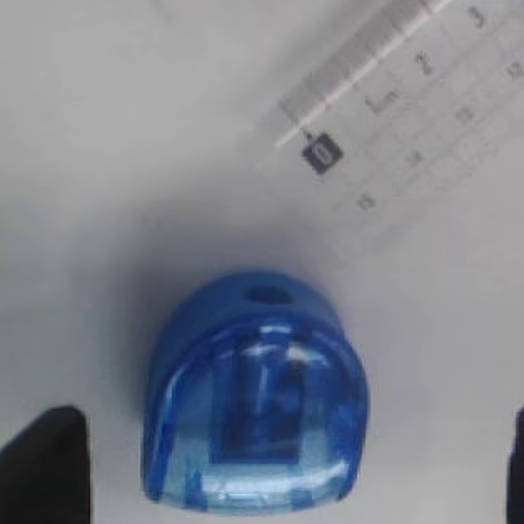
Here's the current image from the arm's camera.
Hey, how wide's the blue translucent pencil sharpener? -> 0.035 m.
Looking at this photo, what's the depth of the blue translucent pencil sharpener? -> 0.128 m.
